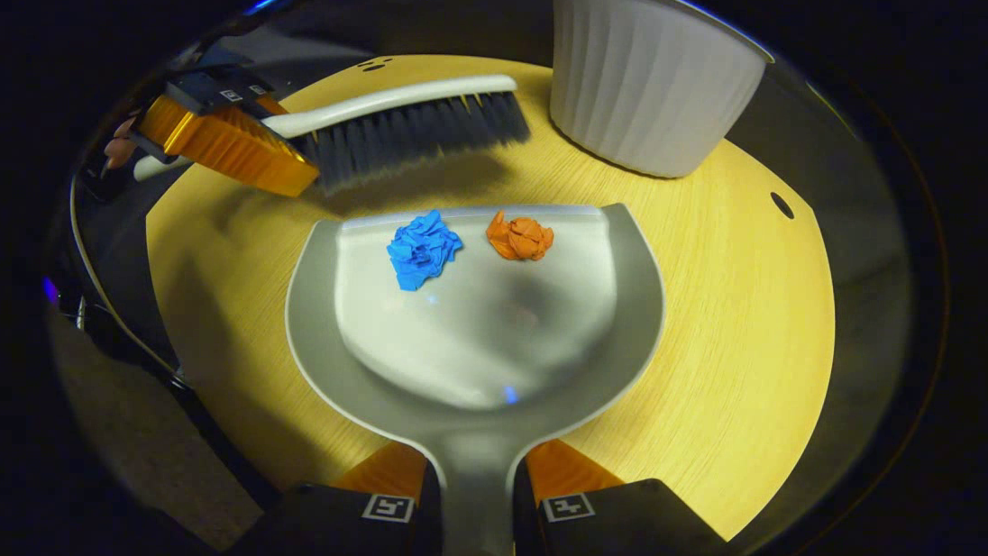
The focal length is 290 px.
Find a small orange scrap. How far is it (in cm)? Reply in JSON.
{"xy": [519, 237], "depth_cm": 17.1}
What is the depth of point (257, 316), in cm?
18.6
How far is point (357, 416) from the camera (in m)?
0.115
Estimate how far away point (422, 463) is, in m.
0.100
